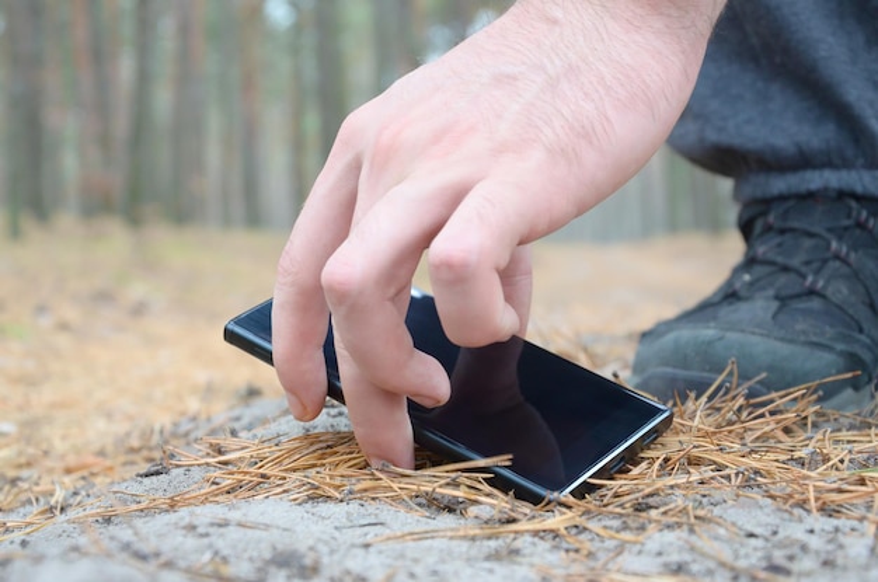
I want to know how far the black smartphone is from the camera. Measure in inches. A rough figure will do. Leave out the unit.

16

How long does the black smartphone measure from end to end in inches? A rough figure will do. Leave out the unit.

5

